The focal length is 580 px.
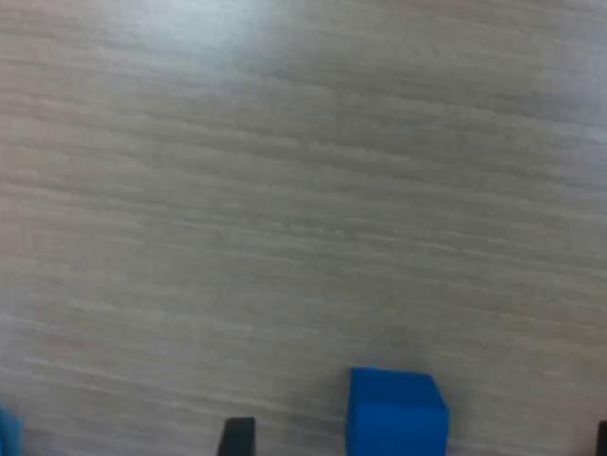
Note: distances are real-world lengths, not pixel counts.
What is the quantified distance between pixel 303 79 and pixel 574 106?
0.264ft

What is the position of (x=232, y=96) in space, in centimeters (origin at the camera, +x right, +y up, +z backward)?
(-2.2, 4.0, -17.6)

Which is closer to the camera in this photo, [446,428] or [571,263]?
[446,428]

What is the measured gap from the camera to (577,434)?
187 mm

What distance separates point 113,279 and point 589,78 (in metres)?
0.156

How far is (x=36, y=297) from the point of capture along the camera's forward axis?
186mm

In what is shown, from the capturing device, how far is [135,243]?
18.3 centimetres

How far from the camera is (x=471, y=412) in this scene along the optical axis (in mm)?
187

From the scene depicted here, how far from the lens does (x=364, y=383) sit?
0.174m

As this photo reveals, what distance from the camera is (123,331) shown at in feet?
0.612

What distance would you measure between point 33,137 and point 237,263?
7.3 cm

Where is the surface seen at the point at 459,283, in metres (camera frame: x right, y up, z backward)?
(0.049, -0.017, -0.182)

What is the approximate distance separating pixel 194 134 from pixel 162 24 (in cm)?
3.3

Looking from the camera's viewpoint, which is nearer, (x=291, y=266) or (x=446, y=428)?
(x=446, y=428)

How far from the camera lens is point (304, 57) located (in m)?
0.174

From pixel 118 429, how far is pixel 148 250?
60 millimetres

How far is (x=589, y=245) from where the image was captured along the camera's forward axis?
0.180 meters

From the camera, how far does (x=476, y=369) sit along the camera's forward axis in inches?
7.29

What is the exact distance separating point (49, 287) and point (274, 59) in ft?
0.328

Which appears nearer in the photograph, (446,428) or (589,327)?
(446,428)

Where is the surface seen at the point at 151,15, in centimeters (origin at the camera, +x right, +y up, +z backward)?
(-4.5, 6.3, -17.4)
